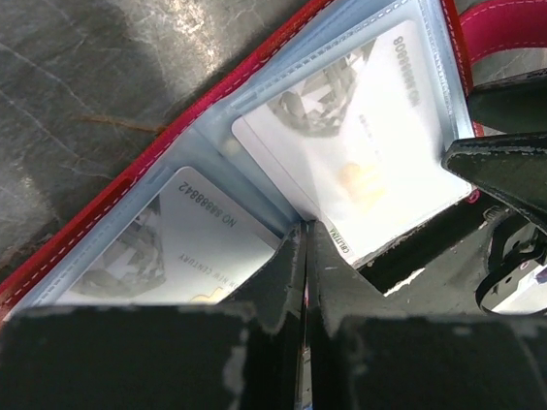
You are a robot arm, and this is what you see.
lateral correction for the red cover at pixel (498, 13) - 63 millimetres to the right
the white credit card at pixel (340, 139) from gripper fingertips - 40 millimetres
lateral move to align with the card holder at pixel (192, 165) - 29 millimetres to the left
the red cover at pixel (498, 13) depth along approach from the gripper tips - 48 millimetres
